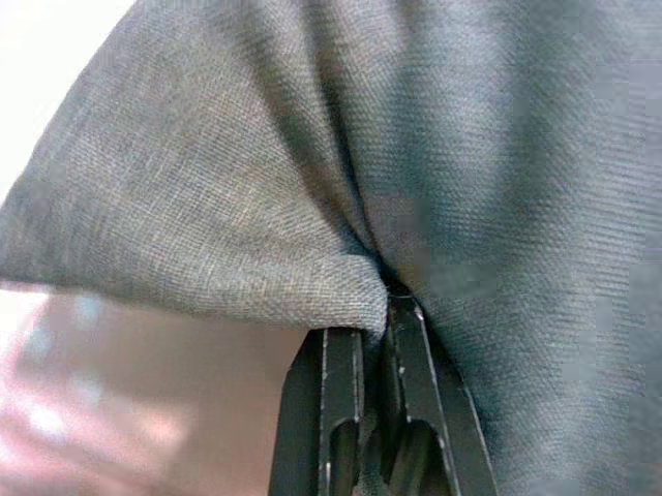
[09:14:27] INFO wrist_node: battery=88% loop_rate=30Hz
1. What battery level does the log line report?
The log line reports a battery level of 88%.
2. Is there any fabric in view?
Yes, there is.
3. Is distance camera to the point at (410, 92) smaller than 0.033 m? Format: JSON
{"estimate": false}
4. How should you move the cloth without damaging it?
Keep a steady grip and lift it slowly, without tugging if it snags.
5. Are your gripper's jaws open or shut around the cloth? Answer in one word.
Shut
